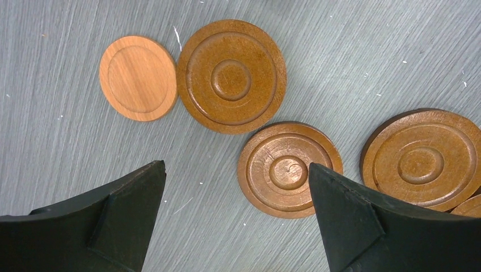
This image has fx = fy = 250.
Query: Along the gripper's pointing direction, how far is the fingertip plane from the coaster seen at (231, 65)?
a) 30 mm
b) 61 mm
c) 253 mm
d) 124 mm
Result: d)
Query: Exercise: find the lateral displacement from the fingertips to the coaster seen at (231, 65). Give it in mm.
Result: 6 mm left.
